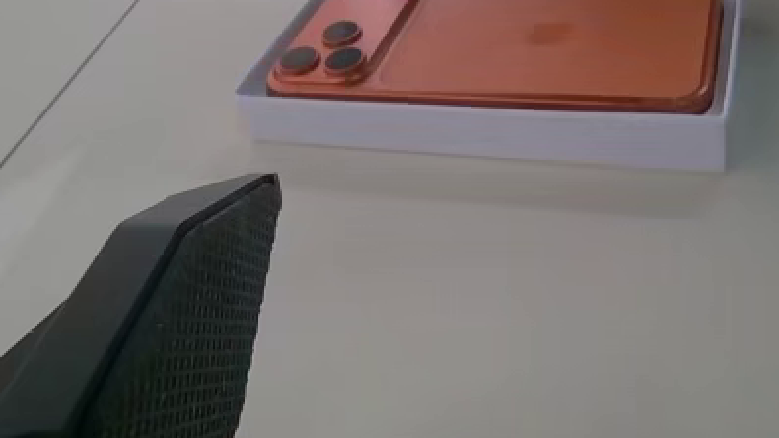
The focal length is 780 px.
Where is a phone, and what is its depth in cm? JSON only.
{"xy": [507, 44], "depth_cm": 27.5}
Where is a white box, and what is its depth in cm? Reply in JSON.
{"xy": [626, 139], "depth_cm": 24.1}
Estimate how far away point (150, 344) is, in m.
0.065
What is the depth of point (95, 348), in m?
0.061
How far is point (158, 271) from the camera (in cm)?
6.9
